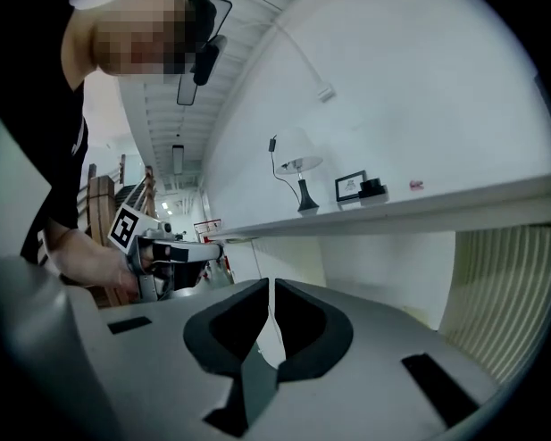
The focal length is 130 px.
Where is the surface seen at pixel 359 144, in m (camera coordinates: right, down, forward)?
(0.370, -0.332, 0.487)

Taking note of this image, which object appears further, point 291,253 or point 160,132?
point 160,132

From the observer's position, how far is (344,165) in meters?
0.568

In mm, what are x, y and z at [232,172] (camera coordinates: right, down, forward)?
(-529, -588, 1560)

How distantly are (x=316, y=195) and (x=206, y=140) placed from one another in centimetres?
262.9

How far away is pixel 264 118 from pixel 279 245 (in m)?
1.034

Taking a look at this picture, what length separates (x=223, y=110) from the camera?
1509 millimetres

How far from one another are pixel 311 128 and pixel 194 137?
2.476m

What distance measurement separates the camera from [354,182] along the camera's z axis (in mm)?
534

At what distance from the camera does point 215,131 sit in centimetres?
186.1

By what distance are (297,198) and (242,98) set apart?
1284 millimetres

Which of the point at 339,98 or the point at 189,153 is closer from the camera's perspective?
the point at 339,98

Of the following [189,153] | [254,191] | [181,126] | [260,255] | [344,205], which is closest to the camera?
[260,255]

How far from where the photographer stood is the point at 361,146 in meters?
0.484

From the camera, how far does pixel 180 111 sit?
1.389 metres

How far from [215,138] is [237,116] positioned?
89.5 centimetres

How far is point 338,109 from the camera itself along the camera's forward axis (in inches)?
19.89

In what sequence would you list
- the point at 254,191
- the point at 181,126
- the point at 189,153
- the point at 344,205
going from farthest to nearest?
the point at 189,153, the point at 181,126, the point at 254,191, the point at 344,205

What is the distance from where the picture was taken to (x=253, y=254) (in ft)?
1.355

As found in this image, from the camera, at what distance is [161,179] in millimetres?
2901

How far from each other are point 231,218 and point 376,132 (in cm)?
177.3

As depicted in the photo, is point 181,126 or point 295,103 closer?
point 295,103

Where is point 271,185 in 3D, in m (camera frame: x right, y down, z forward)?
(-0.027, -0.272, 1.014)
